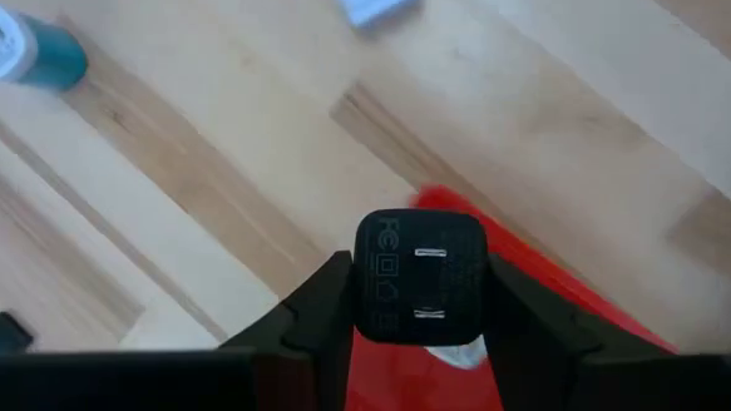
Looking through the camera, the spot at pixel <617, 285> is about 0.185 meters away.
The spot at pixel <344, 191> is at a depth of 0.206 meters.
The camera is separated from the spot at pixel <253, 48> by 0.209 meters.
From where the picture was taken, the spot at pixel <472, 11> is about 0.188 meters away.
The Euclidean distance from the spot at pixel <617, 285> to the spot at pixel <344, 191> measures 0.137 meters.
Relative to the camera, the spot at pixel <597, 43> sits at a depth of 0.178 meters.
